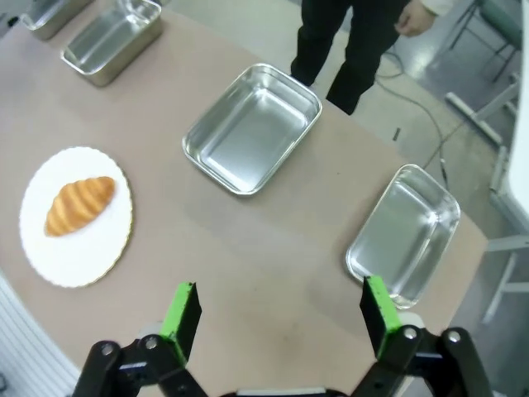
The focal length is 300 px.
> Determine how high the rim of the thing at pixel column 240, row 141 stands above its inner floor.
0.050 meters
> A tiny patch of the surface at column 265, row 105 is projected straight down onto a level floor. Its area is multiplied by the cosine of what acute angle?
3 deg
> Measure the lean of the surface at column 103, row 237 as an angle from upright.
80 deg
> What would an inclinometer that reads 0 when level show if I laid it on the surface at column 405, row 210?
2 deg
